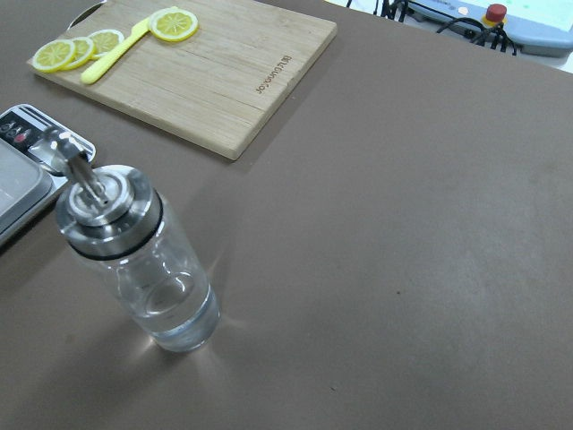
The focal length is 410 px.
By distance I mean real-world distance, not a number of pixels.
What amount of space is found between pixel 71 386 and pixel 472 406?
30.6 centimetres

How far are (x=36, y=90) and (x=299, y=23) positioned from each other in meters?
0.345

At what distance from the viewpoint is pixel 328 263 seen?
0.368m

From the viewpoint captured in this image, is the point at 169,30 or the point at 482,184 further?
the point at 169,30

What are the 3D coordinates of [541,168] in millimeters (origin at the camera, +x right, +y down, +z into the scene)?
(250, -44, 407)

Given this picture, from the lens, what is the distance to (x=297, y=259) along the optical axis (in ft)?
1.222

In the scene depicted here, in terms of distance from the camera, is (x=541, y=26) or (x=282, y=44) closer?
(x=282, y=44)

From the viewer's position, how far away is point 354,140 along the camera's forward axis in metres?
0.443

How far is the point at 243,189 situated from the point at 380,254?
0.150 meters

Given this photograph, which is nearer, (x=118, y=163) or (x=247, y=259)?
(x=247, y=259)

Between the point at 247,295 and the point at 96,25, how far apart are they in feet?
1.467

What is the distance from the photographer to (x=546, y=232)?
0.370m

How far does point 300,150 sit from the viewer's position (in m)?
0.441

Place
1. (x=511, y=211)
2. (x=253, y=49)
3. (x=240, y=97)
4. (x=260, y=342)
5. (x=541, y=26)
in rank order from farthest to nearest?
(x=541, y=26) > (x=253, y=49) > (x=240, y=97) > (x=511, y=211) > (x=260, y=342)

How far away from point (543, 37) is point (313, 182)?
467 millimetres

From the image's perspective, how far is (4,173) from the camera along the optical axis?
40.2 cm

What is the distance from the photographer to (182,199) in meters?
0.417

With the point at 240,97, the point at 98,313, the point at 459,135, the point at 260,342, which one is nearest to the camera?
the point at 260,342

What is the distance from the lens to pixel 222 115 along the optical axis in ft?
1.489

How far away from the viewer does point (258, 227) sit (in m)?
0.393

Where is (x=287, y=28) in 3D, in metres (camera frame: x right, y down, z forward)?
(0.000, -0.237, 0.528)

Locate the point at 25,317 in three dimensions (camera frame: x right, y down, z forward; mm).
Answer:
(-229, 91, 360)

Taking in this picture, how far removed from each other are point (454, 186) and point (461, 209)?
2.6 cm
